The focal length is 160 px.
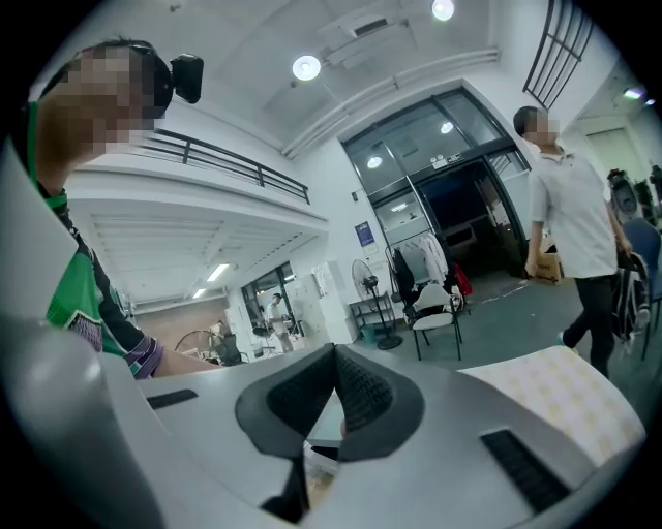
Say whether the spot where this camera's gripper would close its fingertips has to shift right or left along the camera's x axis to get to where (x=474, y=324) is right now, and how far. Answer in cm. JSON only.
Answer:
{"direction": "right", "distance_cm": 220.7}

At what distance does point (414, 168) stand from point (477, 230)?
2044mm

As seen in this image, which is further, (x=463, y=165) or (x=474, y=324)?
(x=463, y=165)

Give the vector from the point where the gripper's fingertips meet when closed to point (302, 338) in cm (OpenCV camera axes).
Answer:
(-85.8, 183.3, 376.9)

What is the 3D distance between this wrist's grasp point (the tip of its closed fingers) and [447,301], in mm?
2277

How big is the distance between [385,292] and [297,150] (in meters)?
4.471

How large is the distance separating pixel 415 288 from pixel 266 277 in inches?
191.33

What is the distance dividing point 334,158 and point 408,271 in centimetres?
340.3

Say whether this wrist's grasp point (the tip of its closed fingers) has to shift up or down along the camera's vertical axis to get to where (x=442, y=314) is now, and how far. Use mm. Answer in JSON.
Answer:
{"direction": "down", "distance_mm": 586}

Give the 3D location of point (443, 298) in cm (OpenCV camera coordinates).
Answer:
(145.1, 41.7, 184.3)

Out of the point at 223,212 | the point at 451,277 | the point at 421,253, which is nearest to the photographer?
the point at 223,212

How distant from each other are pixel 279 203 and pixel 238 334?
5.242 metres

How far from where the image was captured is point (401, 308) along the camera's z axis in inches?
124.93

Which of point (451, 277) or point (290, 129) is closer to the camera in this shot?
point (451, 277)

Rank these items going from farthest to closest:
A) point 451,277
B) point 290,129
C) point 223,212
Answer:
1. point 290,129
2. point 451,277
3. point 223,212

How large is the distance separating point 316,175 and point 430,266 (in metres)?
3.657

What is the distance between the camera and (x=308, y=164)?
4.019m

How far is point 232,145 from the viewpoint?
7.943 ft

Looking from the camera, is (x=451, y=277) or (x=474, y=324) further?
(x=451, y=277)

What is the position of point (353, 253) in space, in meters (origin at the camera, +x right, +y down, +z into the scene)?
(0.415, -0.311, 3.578)

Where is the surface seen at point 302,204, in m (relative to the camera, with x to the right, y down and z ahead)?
(-0.681, -1.315, 3.083)

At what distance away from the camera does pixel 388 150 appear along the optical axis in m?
3.342

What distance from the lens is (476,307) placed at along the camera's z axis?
237.1 centimetres

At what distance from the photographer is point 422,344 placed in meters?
2.123

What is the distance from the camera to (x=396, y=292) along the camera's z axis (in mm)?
3106

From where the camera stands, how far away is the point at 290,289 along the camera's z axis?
397.8cm

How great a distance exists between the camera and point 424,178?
9.722ft
